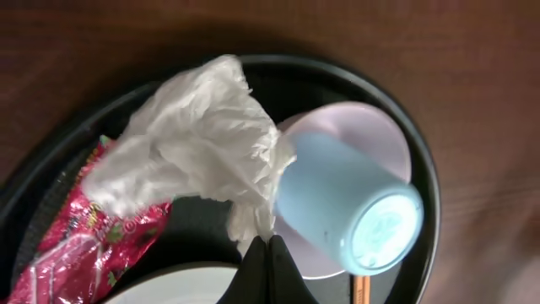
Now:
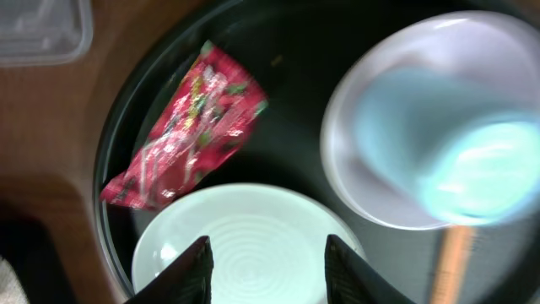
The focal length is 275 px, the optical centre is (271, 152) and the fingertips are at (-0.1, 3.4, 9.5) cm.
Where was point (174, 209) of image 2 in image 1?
out of view
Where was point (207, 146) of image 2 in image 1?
[121, 240]
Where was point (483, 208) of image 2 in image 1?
[382, 259]
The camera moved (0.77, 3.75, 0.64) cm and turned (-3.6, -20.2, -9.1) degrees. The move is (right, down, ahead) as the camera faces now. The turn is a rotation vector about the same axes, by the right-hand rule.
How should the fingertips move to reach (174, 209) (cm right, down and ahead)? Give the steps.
Match in image 1: out of view, so can't triangulate
Estimated depth ≈ 20.6 cm
Right of the camera = (x - centre x) × depth / focal length = (174 - 271) × 20.6 / 275 = -7.3 cm
Down from the camera = (y - centre y) × depth / focal length = (209 - 152) × 20.6 / 275 = 4.3 cm
Offset = (right, down, depth) - fingertips = (-7.3, 4.3, 20.6) - (-0.1, 3.4, 9.5) = (-7.2, 0.9, 11.1) cm
Is that point where the fingertips would close? no
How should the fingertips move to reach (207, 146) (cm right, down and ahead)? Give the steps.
Match in image 1: (121, 240)
Lens distortion: small
Without the rotation = (121, 240) rotated by (3.6, 20.2, 9.1) degrees = (223, 198)
Parallax in y = 198 - 146 = 52 px
Pixels from centre = 198 - 152 = 46 px
Depth = (focal length × move down - pixels from centre × move ahead) / parallax = (275 × 3.75 - 46 × 0.64) / 52 = (1031.25 - 29.44) / 52 = 1001.81 / 52 = 19.3 cm
Right of the camera = (x - centre x) × depth / focal length = (207 - 271) × 19.3 / 275 = -4.5 cm
Down from the camera = (y - centre y) × depth / focal length = (146 - 152) × 19.3 / 275 = -0.4 cm
Offset = (right, down, depth) - fingertips = (-4.5, -0.4, 19.3) - (-0.1, 3.4, 9.5) = (-4.4, -3.8, 9.8) cm
Is that point where the fingertips would close? no
